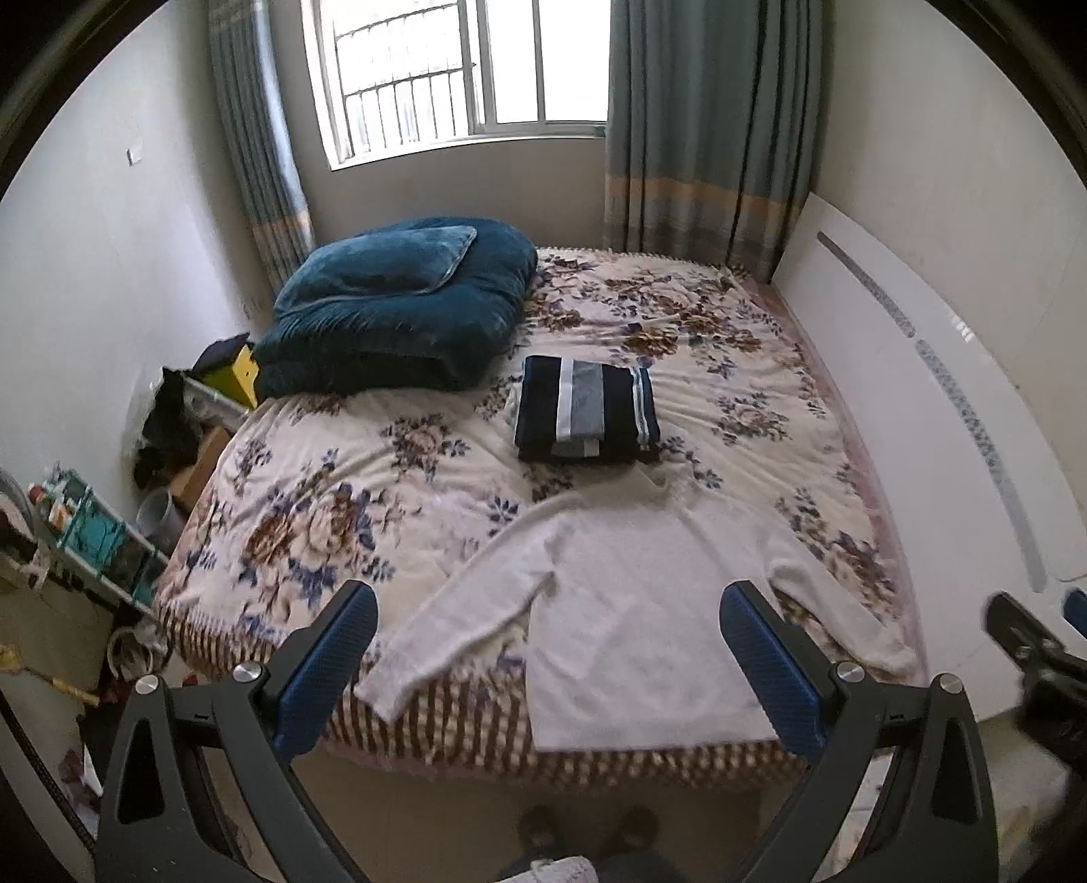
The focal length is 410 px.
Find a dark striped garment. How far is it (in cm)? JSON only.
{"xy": [575, 409], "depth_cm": 83.9}
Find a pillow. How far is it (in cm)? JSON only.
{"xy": [382, 261], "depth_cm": 107.5}
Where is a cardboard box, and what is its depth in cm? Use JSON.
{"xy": [212, 439], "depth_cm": 137.2}
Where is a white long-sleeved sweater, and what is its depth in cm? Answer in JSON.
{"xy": [620, 568], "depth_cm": 73.8}
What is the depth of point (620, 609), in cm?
68.3
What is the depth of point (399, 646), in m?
0.63
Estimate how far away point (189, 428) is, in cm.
125.8
